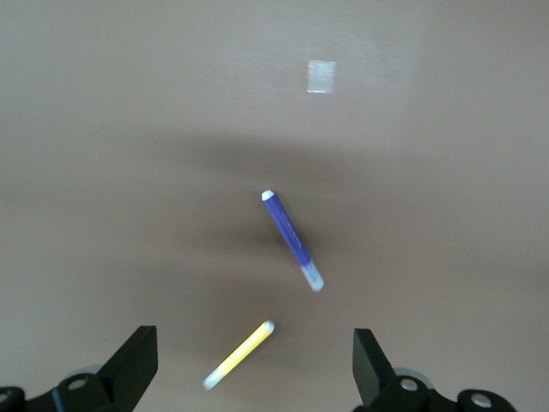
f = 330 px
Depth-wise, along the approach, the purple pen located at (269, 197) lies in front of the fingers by 20.7 centimetres.
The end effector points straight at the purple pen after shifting 0.2 centimetres to the right and 5.7 centimetres up.
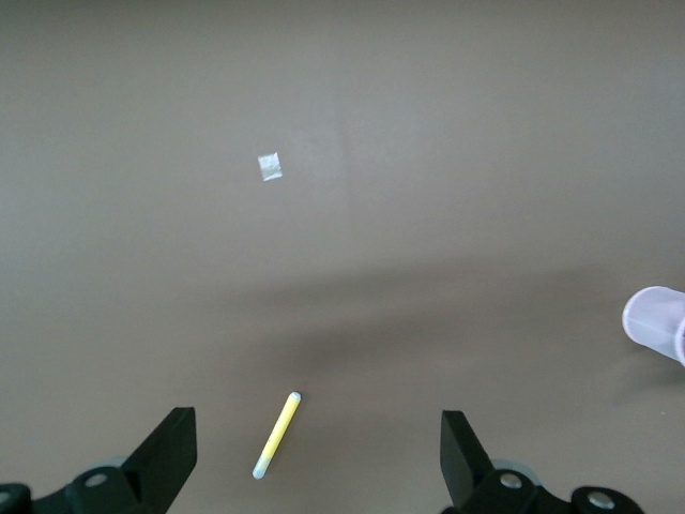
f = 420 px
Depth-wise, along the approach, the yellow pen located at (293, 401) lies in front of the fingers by 37.3 centimetres.
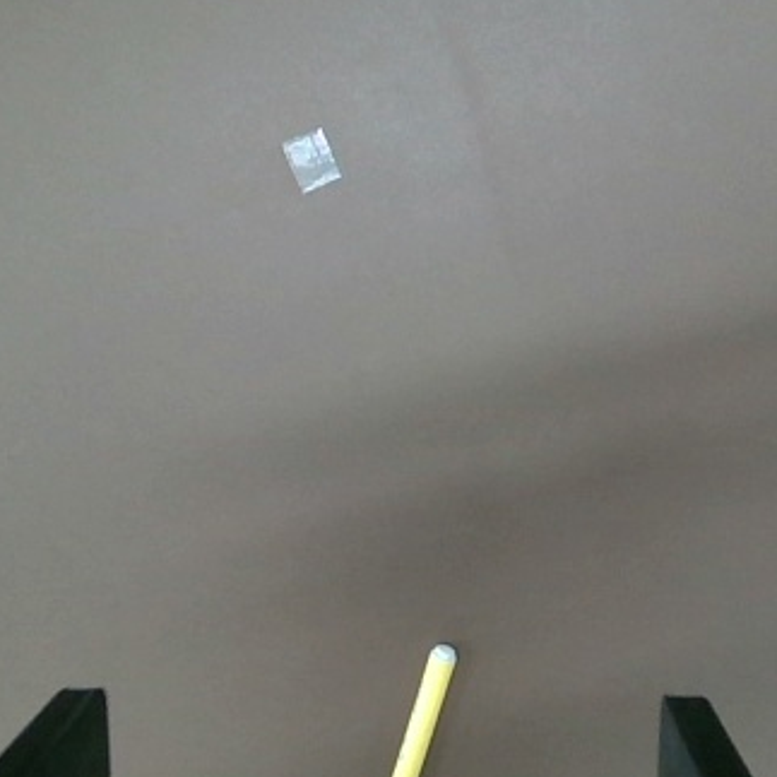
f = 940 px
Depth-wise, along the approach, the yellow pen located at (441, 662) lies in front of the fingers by 38.4 centimetres.
